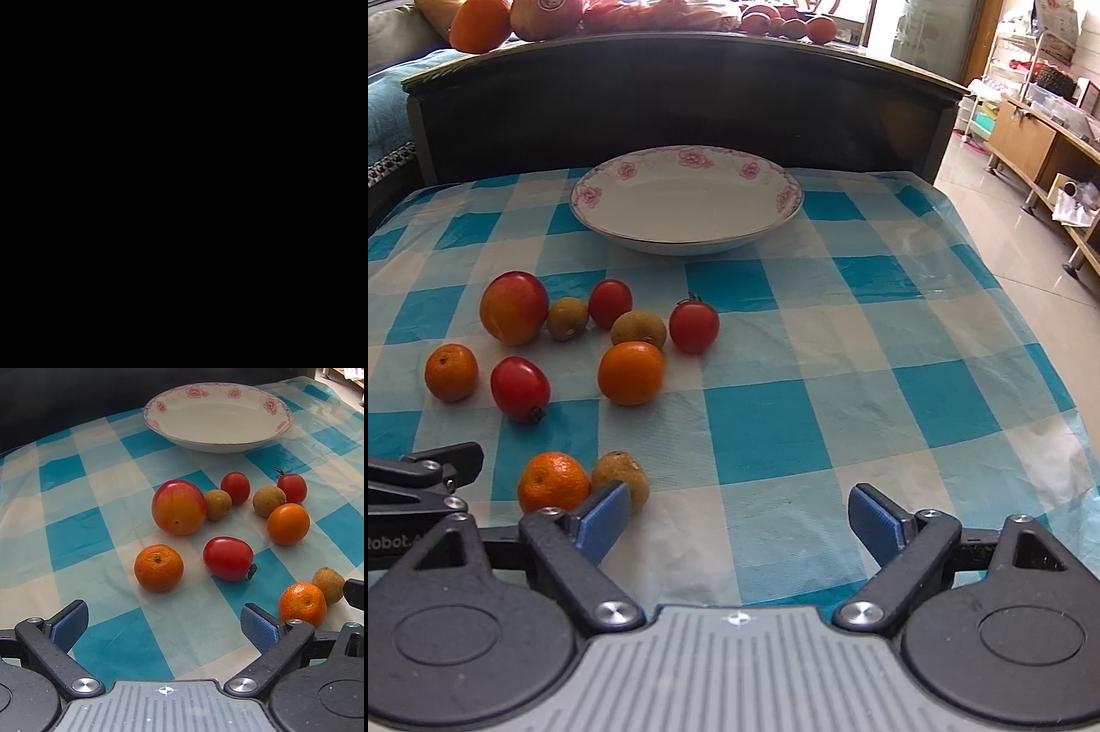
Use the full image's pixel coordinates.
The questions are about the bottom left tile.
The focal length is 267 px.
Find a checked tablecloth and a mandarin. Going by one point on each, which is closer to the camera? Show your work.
Checked tablecloth: pixel (81, 536), depth ≈ 22.9 cm
Mandarin: pixel (158, 568), depth ≈ 17.7 cm
Comparison: 17.7 < 22.9
Closer: mandarin
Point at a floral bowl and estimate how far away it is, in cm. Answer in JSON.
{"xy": [218, 394], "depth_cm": 34.5}
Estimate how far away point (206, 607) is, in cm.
18.1
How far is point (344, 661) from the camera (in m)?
0.061
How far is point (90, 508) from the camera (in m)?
0.251
